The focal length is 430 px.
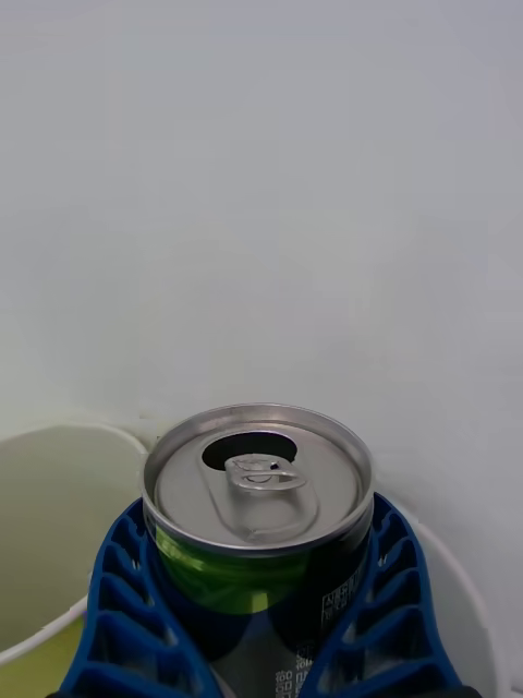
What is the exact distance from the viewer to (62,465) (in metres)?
0.399

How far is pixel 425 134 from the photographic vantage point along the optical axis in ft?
0.666

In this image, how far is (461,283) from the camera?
215 mm

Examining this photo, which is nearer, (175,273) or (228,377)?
(175,273)

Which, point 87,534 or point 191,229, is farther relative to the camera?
point 87,534

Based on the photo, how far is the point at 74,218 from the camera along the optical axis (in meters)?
0.274

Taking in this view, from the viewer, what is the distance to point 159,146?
24.2 centimetres

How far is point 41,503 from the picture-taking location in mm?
405

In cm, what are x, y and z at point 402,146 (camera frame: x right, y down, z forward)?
(7.1, -10.0, 20.7)

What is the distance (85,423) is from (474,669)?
328 mm

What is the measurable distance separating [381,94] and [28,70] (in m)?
0.212

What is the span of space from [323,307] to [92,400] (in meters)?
0.223

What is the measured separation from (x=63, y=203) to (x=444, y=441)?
279 millimetres

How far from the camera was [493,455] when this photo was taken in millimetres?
247

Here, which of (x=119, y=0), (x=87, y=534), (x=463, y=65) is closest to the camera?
(x=463, y=65)

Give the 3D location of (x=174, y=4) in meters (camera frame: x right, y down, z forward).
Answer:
(-0.044, -0.186, 0.227)

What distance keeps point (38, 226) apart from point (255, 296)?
15.7 cm

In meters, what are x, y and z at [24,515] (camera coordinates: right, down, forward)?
(-0.219, 0.154, 0.399)

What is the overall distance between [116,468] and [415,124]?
1.110 ft

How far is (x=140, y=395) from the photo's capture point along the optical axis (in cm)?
33.4

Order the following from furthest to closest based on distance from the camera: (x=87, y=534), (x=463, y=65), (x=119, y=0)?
(x=87, y=534) → (x=119, y=0) → (x=463, y=65)

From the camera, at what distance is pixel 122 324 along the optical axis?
0.300 metres

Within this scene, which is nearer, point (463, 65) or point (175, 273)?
point (463, 65)
